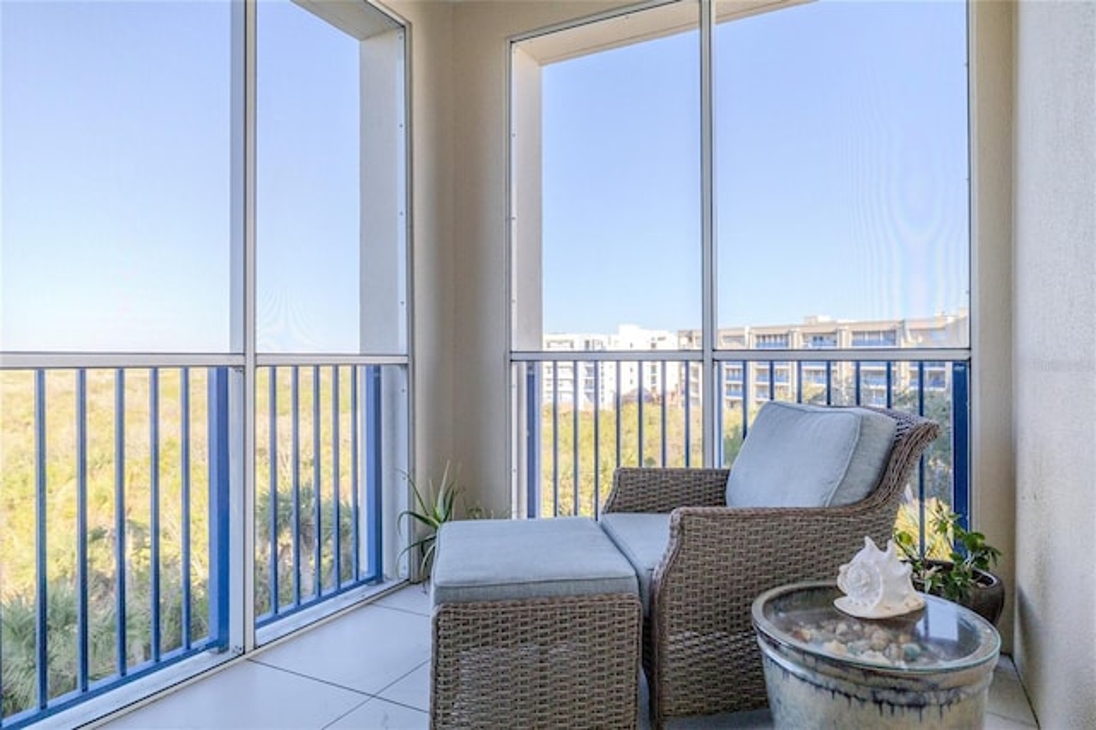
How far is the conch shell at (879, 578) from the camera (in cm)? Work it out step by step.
Edges: (834, 603), (924, 603)
Physical size ≈ 21.6 cm
Apparent size = 924 - 834 = 90 px
Focal length ≈ 680 px
Depth = focal length * physical size / apparent size = 680 * 21.6 / 90 = 163.2 cm
